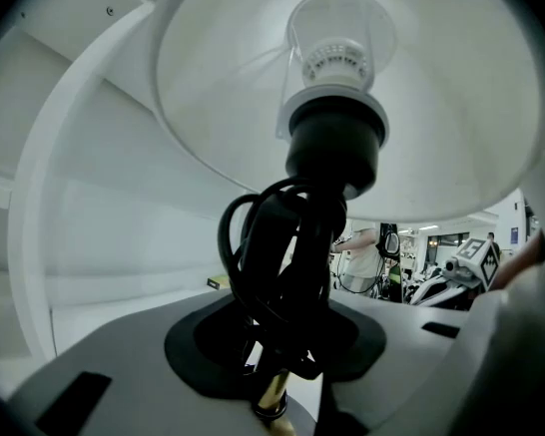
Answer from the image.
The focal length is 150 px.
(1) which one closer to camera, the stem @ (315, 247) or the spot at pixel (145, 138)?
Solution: The stem @ (315, 247).
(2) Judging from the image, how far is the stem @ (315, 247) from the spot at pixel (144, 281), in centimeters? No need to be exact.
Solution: 48 cm.
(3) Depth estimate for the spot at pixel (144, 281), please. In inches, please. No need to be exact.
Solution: 13 in.
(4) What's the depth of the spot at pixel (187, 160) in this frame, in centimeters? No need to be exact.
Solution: 43 cm.
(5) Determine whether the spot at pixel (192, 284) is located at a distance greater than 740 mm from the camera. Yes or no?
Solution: No.
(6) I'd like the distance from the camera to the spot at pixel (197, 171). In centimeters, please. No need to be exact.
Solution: 48 cm.
